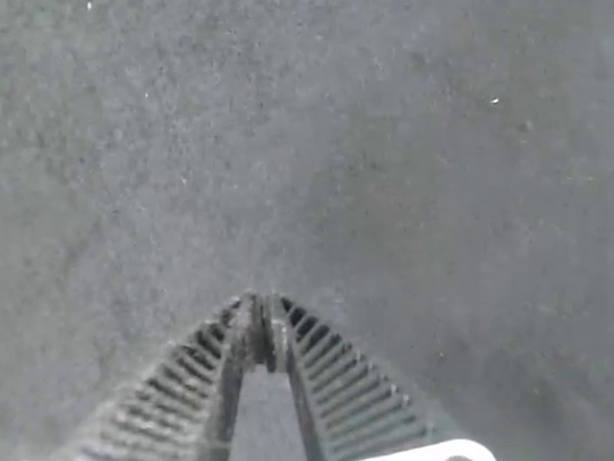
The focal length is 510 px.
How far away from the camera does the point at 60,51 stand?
0.16 m

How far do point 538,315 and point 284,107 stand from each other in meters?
0.10

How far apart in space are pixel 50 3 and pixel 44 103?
3.0 cm

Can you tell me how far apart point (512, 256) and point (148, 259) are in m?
0.12

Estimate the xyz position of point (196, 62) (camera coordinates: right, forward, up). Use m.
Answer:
(-0.034, 0.160, 0.051)

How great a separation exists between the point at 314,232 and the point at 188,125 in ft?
0.17

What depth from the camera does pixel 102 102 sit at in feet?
0.52

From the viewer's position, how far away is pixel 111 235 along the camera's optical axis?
0.16 meters

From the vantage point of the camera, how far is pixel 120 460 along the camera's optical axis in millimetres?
79

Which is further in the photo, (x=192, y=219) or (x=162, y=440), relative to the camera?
(x=192, y=219)

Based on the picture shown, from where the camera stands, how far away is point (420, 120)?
162mm

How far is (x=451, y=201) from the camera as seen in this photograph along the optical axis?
0.16m

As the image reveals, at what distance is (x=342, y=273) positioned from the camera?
0.16 metres

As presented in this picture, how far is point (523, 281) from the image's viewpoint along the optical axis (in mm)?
163

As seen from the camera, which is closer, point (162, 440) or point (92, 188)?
point (162, 440)

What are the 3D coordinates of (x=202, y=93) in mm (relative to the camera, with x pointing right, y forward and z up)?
(-32, 160, 42)

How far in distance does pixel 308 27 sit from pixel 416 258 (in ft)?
0.26

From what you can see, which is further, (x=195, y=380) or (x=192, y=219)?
(x=192, y=219)

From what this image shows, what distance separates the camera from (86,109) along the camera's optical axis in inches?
6.28

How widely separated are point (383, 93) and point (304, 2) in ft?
0.12

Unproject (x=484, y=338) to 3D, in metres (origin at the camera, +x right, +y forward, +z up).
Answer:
(0.057, 0.162, -0.035)
